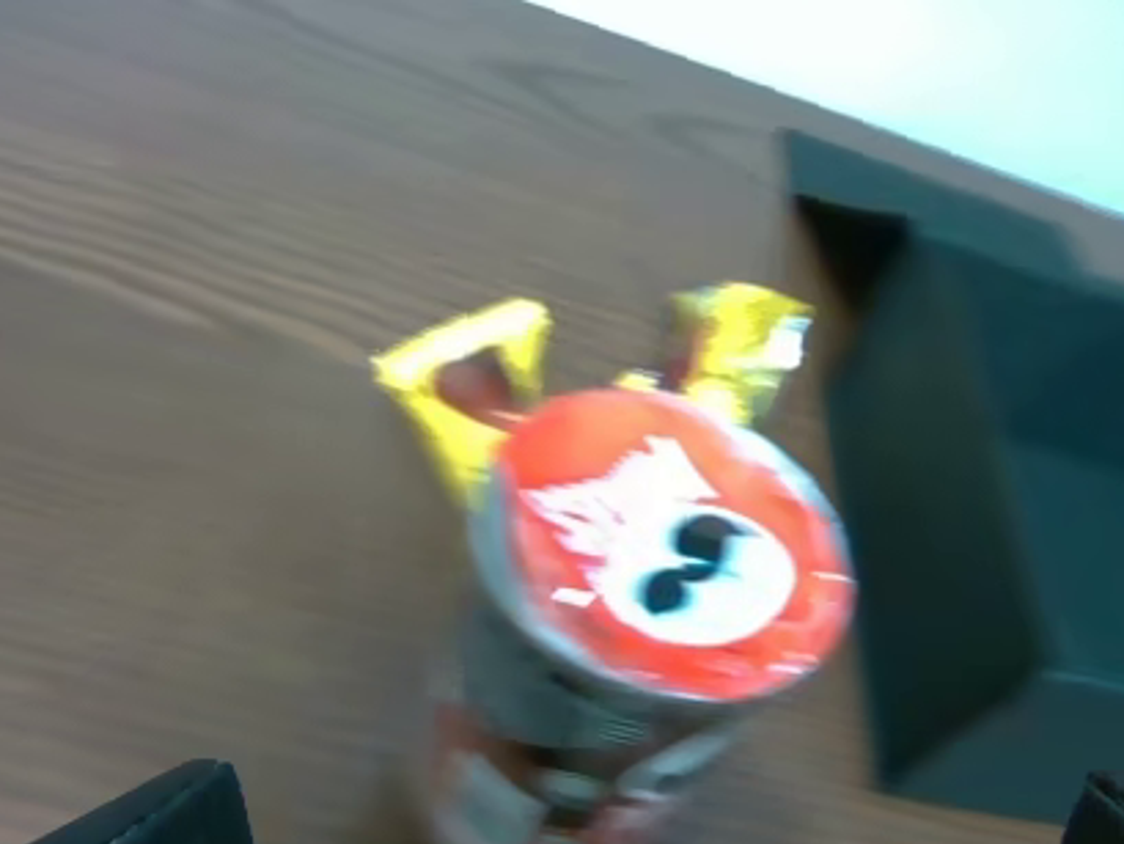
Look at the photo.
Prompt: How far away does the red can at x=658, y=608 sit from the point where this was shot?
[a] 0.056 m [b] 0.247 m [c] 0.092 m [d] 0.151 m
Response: [d] 0.151 m

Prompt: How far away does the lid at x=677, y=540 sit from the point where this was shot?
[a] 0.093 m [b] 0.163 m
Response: [b] 0.163 m

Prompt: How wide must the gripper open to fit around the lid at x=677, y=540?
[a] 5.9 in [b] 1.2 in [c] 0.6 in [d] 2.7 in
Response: [d] 2.7 in

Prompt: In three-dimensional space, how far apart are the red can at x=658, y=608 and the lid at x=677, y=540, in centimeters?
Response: 1.7 cm

